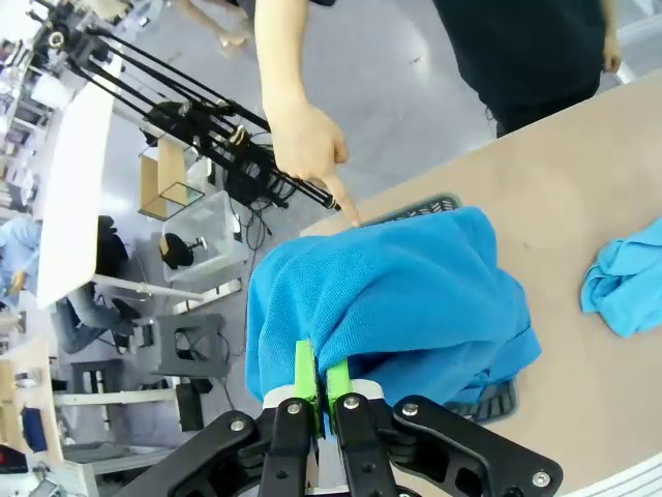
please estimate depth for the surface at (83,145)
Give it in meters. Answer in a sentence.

The surface at (83,145) is at a depth of 1.37m.

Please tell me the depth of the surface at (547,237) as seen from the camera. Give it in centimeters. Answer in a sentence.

The camera is separated from the surface at (547,237) by 52cm.

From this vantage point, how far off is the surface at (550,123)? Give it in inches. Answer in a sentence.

In this image, the depth of the surface at (550,123) is roughly 21in.

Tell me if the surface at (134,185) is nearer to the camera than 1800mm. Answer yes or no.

No.

